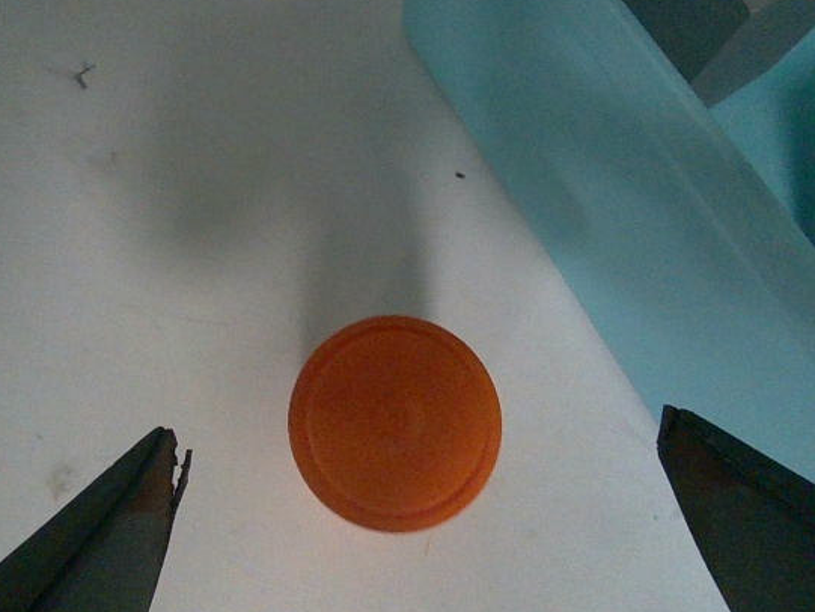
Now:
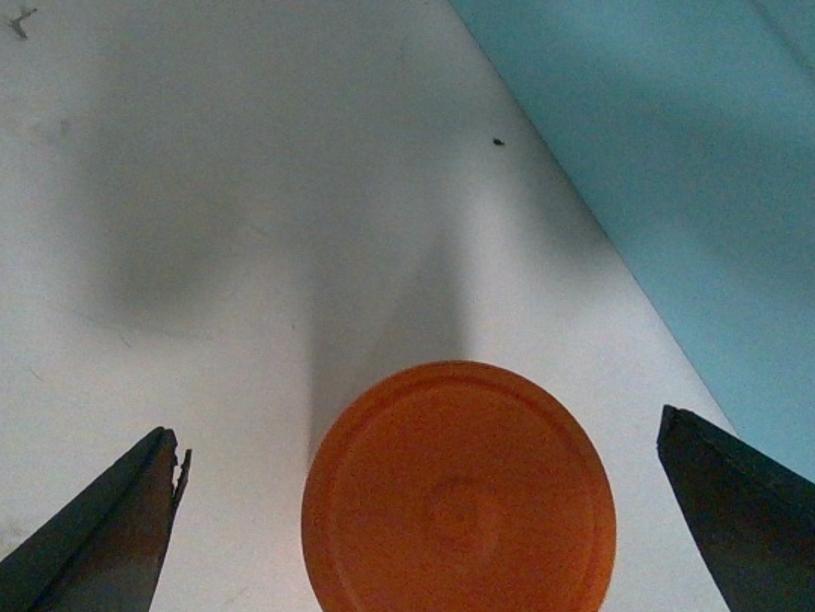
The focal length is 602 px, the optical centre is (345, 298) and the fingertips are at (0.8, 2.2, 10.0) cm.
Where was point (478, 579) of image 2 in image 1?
[405, 458]
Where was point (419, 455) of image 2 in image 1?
[370, 377]
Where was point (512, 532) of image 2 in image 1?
[430, 429]
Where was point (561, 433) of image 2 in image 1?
[467, 365]
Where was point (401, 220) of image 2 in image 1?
[381, 231]
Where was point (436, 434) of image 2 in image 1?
[382, 363]
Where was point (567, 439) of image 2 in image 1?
[470, 369]
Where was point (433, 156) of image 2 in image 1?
[408, 182]
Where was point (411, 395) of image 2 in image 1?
[366, 337]
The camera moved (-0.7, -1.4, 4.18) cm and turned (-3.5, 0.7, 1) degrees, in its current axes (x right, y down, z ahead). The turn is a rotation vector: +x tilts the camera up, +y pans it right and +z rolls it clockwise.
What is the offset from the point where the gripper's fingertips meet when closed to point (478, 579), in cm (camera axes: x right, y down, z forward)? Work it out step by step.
Same point in image 1: (405, 458)
Lens distortion: small
With the camera's turn undone = (405, 458) rotated by (3.5, -0.7, -1) degrees = (399, 418)
Shift in y = 418 - 579 = -161 px
Pixels from centre = 418 - 298 = 120 px
Depth = (focal length * move down - pixels from centre * move ahead) / shift = (602 * (-1.4) - 120 * 4.18) / (-161) = (-842.8 - 501.6) / (-161) = -1344.4 / (-161) = 8.4 cm
Right of the camera = (x - centre x) * depth / focal length = (478 - 345) * 8.4 / 602 = 1.9 cm
Down from the camera = (y - centre y) * depth / focal length = (579 - 298) * 8.4 / 602 = 3.9 cm
Offset = (right, down, depth) - fingertips = (1.9, 3.9, 8.4) - (0.8, 2.2, 10.0) = (1.1, 1.7, -1.6) cm
Would closing now pinch that exact spot? yes
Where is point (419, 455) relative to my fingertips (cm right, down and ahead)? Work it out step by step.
Same point in image 1: (370, 377)
Lens distortion: small
With the camera's turn undone = (370, 377) rotated by (3.5, -0.7, -1) degrees = (364, 339)
Shift in y = 339 - 455 = -116 px
Pixels from centre = 339 - 298 = 41 px
Depth = (focal length * move down - pixels from centre * move ahead) / shift = (602 * (-1.4) - 41 * 4.18) / (-116) = (-842.8 - 171.38) / (-116) = -1014.18 / (-116) = 8.7 cm
Right of the camera = (x - centre x) * depth / focal length = (419 - 345) * 8.7 / 602 = 1.1 cm
Down from the camera = (y - centre y) * depth / focal length = (455 - 298) * 8.7 / 602 = 2.3 cm
Offset = (right, down, depth) - fingertips = (1.1, 2.3, 8.7) - (0.8, 2.2, 10.0) = (0.3, 0.1, -1.3) cm
Would closing now pinch that exact spot? yes
